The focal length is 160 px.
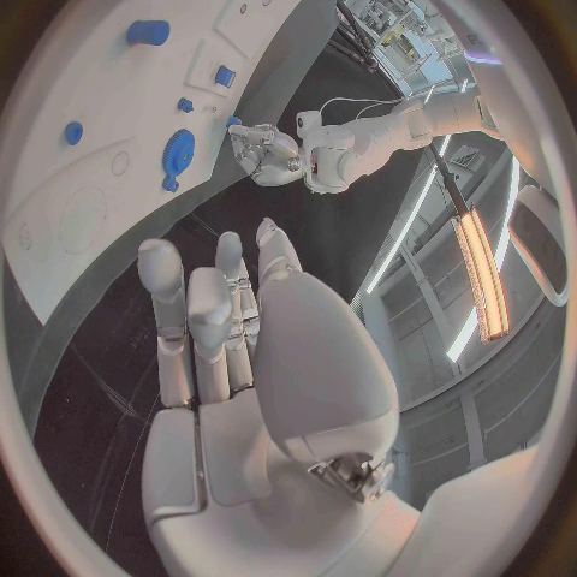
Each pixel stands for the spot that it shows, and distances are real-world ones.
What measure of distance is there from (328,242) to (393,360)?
1826 millimetres

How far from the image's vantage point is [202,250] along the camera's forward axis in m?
0.80

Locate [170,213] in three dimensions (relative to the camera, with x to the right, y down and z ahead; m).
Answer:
(-0.229, -0.121, 0.268)

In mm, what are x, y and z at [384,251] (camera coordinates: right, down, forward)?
(1840, -527, 2590)

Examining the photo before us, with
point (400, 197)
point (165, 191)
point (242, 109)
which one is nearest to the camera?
point (165, 191)

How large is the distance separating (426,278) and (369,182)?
1.72 meters

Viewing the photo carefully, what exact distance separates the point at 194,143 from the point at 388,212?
1427 mm

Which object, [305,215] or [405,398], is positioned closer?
[305,215]

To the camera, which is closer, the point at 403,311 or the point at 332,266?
the point at 332,266

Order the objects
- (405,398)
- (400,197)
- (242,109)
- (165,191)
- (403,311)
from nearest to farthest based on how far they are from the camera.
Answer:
(165,191) < (242,109) < (400,197) < (405,398) < (403,311)

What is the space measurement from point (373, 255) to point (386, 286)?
1.86 meters

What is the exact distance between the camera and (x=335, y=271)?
1284 mm

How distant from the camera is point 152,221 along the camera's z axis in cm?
22.0

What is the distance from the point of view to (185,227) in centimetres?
75.6

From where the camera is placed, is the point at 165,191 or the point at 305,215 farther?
the point at 305,215

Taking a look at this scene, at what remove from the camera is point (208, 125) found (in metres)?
0.22

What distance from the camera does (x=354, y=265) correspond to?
1.28 metres

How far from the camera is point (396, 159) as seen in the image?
97.4 centimetres

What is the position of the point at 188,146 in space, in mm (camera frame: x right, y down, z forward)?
(-142, -170, 182)

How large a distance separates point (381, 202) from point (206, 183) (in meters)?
1.29

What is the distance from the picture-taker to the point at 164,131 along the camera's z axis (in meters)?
0.14

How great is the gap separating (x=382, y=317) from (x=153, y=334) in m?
2.82

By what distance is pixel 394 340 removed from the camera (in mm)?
2247
